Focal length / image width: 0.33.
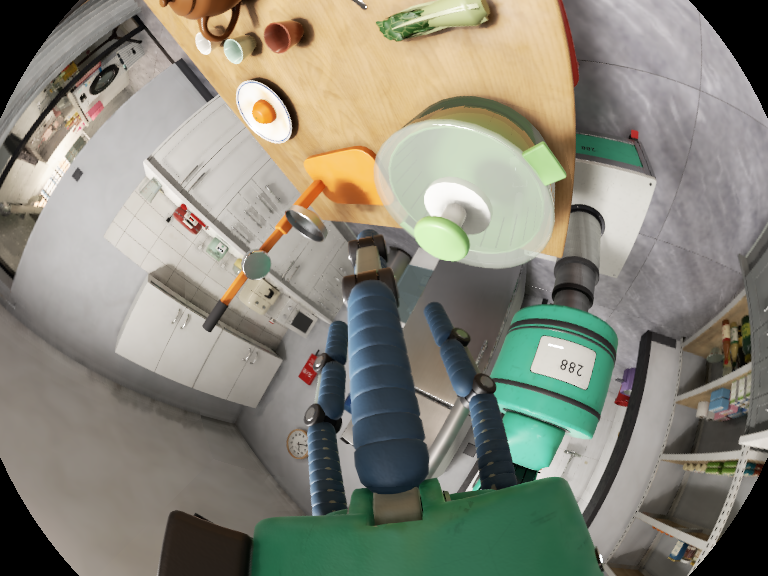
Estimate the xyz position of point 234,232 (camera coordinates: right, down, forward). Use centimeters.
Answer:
(-108.7, -40.3, 158.8)

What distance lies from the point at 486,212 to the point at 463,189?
0.040 m

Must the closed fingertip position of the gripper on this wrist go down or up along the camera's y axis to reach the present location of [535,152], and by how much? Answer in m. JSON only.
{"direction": "up", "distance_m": 0.131}

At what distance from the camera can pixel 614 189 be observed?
52.3 centimetres

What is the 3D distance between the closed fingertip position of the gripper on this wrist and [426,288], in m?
1.426

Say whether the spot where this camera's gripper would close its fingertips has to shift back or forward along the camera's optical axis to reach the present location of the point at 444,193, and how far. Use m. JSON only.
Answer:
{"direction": "forward", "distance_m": 0.106}

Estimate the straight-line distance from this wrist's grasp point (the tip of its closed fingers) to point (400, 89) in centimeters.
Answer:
32.7

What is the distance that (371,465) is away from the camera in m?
0.040

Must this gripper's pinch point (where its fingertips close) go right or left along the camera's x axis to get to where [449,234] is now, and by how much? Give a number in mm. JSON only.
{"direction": "right", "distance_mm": 70}

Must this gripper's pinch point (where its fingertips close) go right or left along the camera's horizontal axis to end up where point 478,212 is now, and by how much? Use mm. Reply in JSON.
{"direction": "right", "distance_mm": 114}

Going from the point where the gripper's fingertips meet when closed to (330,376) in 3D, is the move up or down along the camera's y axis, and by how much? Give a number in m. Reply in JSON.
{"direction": "down", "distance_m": 0.042}

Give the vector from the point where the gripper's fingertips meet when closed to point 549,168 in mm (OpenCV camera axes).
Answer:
(151, -119, 1)

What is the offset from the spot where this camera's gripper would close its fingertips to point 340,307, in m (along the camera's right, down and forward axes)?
(-0.459, 0.195, 2.471)

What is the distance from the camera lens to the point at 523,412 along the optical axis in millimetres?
444

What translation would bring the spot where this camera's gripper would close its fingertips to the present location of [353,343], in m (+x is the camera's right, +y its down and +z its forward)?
(-0.007, 0.003, -0.112)

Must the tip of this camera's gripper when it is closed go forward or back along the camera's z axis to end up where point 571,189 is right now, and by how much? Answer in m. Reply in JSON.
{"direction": "forward", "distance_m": 0.108}

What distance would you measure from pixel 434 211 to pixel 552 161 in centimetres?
17.3

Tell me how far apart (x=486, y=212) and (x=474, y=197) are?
0.024 metres

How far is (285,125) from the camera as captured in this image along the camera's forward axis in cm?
45.9

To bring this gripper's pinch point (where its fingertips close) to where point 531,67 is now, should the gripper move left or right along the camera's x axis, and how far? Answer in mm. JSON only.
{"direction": "right", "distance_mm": 169}
